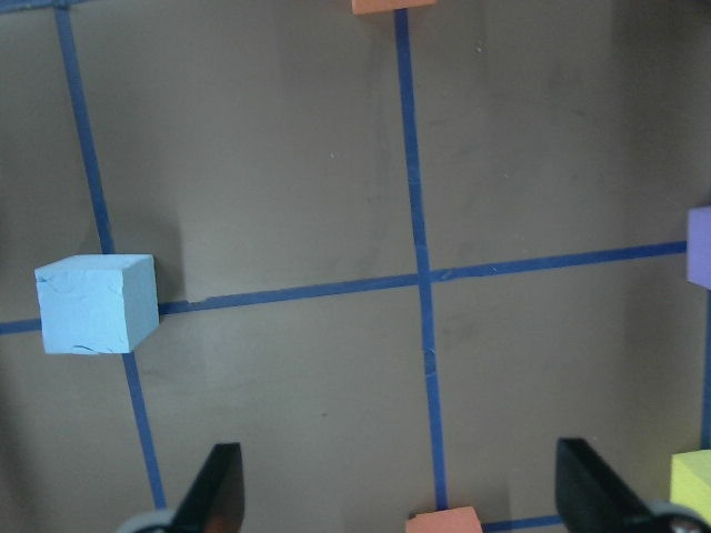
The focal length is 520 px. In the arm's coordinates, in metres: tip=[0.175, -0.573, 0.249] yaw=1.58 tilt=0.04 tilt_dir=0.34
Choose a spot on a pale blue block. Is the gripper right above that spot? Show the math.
Pale blue block: pixel (97, 299)
Where the gripper would land: (369, 292)
Offset right in the image ≈ -0.188 m
Offset up in the image ≈ 0.011 m
Image right, in the arm's axes = (cos(yaw), sin(yaw)) = (cos(1.58), sin(1.58)) = (-0.009, 1.000)
Image up, in the arm's axes = (-sin(yaw), cos(yaw)) = (-1.000, -0.009)
Move = offset right × image right + offset up × image up = -0.188 × (-0.009, 1.000) + 0.011 × (-1.000, -0.009) = (-0.009, -0.188) m
Target = tip + move = (0.175, -0.573) + (-0.009, -0.188) = (0.166, -0.761) m
Distance to move = √((-0.009)² + (-0.188)²) = 0.188 m
Lined up (within 0.02 m)? 0.188 ≥ 0.02, so no
